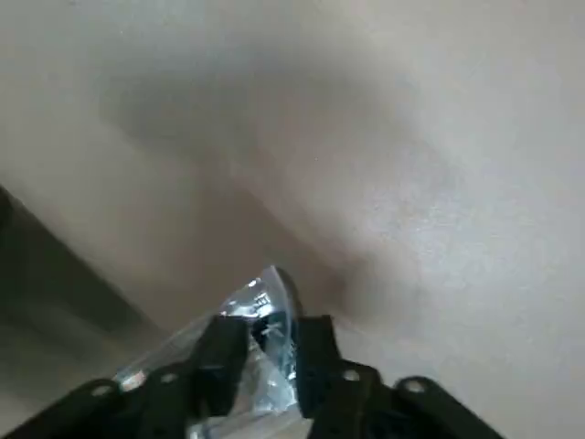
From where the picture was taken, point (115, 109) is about 5.9 inches away.
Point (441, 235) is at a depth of 6.0 inches.
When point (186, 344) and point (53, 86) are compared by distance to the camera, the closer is point (53, 86).
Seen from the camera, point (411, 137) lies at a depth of 5.7 inches.
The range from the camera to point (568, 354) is 6.4 inches.
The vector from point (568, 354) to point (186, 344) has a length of 7.2 inches.
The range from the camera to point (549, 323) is 6.3 inches.
